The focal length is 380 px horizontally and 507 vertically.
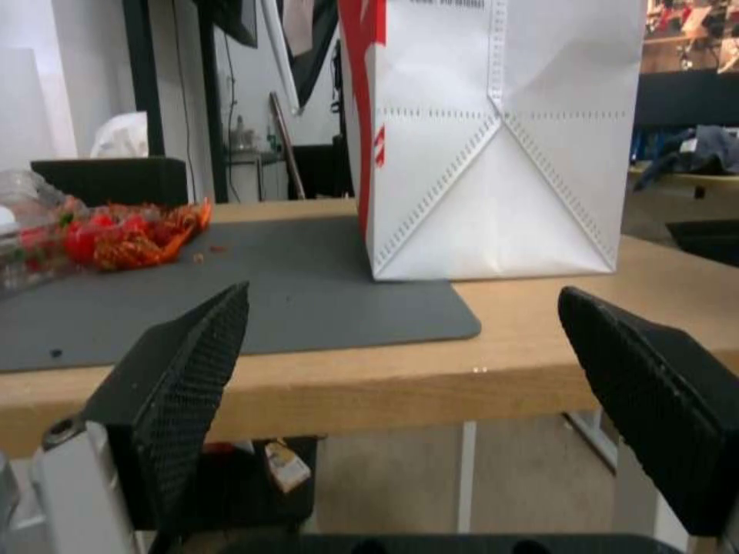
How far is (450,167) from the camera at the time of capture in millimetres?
274

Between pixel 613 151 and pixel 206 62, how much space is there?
1.37 metres

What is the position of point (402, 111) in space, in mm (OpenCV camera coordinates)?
(23, -87, 263)

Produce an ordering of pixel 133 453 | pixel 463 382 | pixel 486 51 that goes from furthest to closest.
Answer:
pixel 486 51, pixel 463 382, pixel 133 453

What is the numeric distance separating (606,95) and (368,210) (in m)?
0.18

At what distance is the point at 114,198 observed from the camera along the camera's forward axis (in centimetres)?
68.7

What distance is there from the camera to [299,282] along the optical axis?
296 millimetres

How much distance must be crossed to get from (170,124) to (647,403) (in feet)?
3.93

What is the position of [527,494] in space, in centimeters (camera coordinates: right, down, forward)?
(50.6, 52.7, 119.2)

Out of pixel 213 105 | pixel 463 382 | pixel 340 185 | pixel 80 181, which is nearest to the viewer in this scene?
pixel 463 382

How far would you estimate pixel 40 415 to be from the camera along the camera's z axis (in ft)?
0.53

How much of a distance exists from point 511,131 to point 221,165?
1343 mm

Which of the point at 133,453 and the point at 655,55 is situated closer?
the point at 133,453

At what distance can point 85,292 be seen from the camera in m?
0.30

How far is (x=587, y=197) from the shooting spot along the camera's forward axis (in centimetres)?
28.2

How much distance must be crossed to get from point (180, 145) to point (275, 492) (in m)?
0.83

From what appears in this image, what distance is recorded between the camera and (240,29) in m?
1.33

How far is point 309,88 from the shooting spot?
140.7cm

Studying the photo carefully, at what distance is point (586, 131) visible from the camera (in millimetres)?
273

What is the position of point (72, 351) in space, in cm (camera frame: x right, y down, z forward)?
(-16.5, 3.1, 20.5)

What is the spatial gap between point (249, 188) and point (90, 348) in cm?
168.7

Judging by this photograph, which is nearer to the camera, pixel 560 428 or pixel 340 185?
pixel 560 428

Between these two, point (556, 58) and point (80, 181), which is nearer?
point (556, 58)
